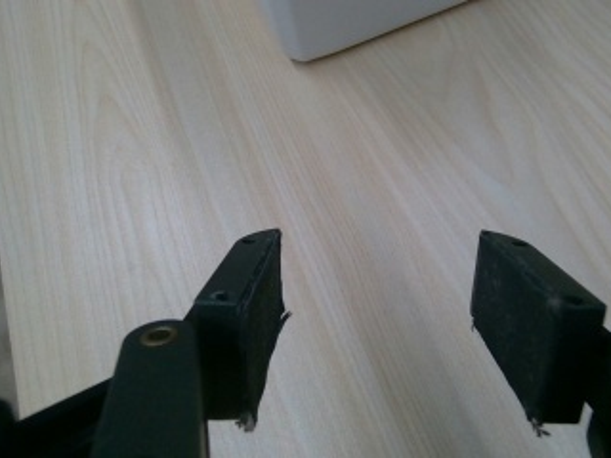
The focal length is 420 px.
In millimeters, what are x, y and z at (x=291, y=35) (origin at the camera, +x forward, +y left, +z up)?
(205, 7, 95)

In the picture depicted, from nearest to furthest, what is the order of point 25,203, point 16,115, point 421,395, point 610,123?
point 421,395
point 610,123
point 25,203
point 16,115

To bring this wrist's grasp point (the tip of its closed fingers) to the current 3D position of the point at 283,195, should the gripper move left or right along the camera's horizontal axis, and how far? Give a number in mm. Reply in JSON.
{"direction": "left", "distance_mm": 28}

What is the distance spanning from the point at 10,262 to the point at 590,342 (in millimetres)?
244

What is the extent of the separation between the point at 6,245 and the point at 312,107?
0.556 ft

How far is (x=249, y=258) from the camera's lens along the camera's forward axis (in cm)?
8.9

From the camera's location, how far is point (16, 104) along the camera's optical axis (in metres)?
0.251

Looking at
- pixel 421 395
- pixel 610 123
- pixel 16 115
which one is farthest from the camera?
pixel 16 115

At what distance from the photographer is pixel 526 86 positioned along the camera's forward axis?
0.665ft

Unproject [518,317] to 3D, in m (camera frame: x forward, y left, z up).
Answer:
(0.078, -0.042, -0.017)

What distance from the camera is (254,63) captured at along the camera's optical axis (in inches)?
9.20

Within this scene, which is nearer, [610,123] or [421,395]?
[421,395]

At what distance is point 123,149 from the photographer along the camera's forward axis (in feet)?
0.748

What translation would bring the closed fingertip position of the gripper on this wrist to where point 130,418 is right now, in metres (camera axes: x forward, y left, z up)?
(-0.058, 0.039, -0.017)

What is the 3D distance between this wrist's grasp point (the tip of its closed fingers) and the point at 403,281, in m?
0.075

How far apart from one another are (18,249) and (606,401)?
0.809ft

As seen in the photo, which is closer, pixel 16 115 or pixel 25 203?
pixel 25 203

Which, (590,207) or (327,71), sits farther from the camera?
(327,71)

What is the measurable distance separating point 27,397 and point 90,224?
0.268ft

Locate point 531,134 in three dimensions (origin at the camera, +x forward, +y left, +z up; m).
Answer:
(0.194, -0.110, 0.046)

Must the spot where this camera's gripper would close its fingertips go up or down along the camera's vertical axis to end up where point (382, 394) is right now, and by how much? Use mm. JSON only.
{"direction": "down", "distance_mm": 60}

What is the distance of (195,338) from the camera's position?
6.8cm

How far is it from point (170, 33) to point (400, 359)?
0.223 metres

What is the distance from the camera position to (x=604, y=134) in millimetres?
188

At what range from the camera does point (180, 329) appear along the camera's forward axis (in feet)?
0.231

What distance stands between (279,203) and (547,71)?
15.3 cm

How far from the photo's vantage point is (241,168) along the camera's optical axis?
212 millimetres
